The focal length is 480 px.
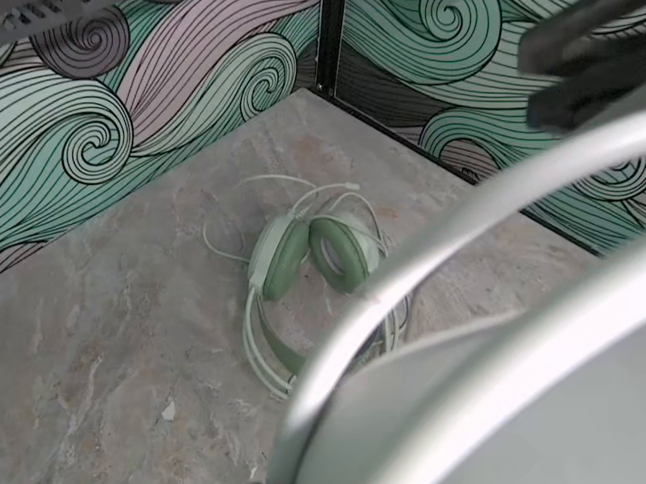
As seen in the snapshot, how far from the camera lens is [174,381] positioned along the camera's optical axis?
557 millimetres

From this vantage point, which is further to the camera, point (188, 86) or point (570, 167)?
point (188, 86)

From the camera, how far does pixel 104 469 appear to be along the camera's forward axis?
49.1 centimetres

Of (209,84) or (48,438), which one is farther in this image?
(209,84)

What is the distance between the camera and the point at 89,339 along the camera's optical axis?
0.581 m

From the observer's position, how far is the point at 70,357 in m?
0.564

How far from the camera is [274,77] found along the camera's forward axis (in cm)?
90.0

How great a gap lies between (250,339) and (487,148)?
0.520 metres

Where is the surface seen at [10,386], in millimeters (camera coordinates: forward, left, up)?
(534, 365, -158)

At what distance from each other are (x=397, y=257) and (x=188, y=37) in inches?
28.65

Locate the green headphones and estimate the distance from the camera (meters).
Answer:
(289, 260), 0.586 meters

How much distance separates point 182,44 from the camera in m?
0.706

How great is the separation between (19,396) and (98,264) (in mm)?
187

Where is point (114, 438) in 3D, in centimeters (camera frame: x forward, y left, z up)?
(51.3, 22.9, -20.1)

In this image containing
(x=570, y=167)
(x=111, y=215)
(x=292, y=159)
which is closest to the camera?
(x=570, y=167)

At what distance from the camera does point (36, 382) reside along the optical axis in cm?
54.0

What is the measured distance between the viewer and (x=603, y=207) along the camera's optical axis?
0.771m

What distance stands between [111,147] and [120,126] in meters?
0.033
